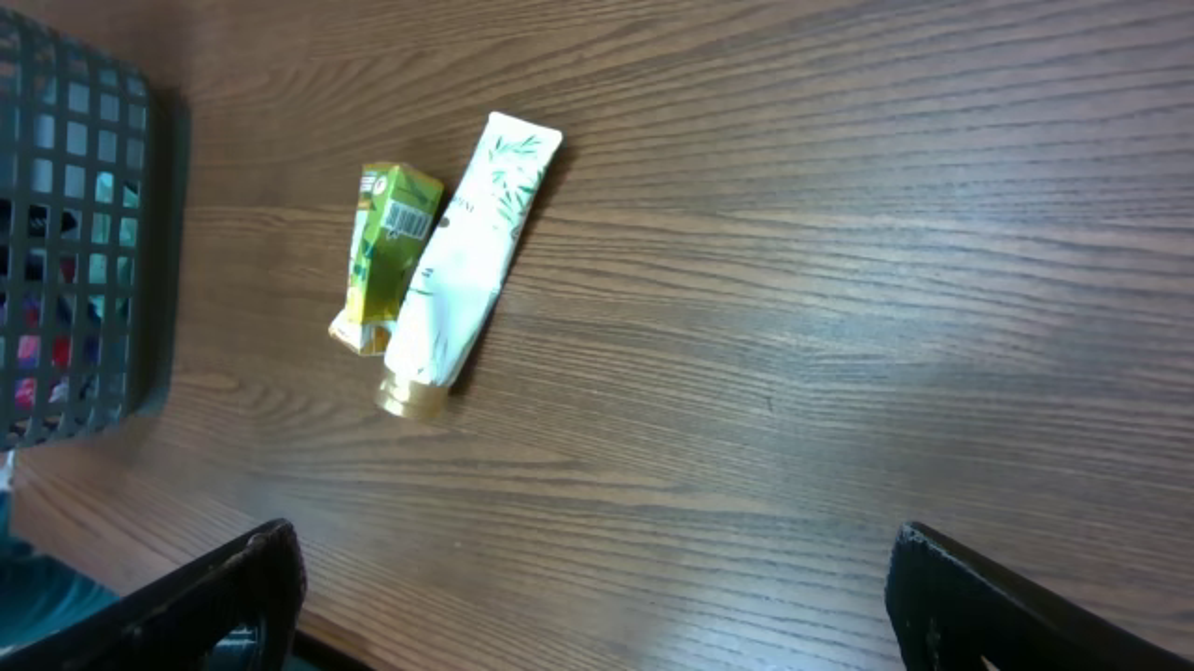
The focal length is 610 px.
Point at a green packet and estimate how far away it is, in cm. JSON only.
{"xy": [400, 194], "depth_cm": 41.0}
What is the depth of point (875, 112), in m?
0.318
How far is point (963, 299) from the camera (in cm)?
29.9
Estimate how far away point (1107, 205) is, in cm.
27.4
